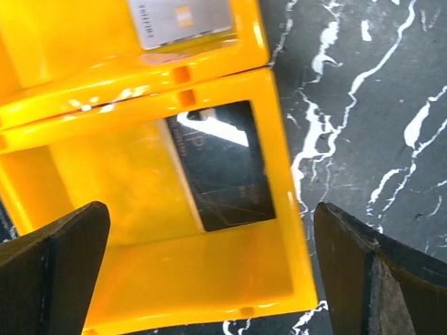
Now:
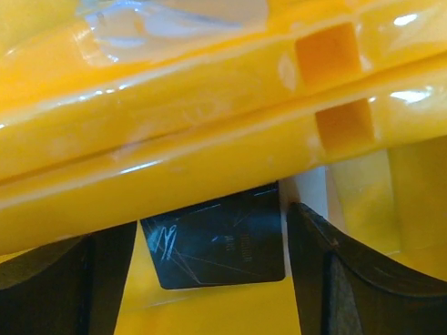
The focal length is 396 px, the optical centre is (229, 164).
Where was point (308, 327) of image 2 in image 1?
on the gripper
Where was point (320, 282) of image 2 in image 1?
on the gripper
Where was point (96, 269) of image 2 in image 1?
on the gripper
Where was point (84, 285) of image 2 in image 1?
on the gripper
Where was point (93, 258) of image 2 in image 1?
on the gripper
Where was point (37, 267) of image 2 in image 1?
on the gripper
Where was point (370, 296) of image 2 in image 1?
on the gripper
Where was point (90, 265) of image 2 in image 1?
on the gripper
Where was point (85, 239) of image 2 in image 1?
on the gripper
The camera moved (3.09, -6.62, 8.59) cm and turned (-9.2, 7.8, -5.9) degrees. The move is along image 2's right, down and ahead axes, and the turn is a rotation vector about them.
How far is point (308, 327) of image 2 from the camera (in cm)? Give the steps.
In image 1: it moves with the camera, so can't triangulate
Depth by eye ≈ 11.1 cm
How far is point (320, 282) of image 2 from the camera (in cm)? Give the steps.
In image 1: it moves with the camera, so can't triangulate
Depth by eye ≈ 9.5 cm
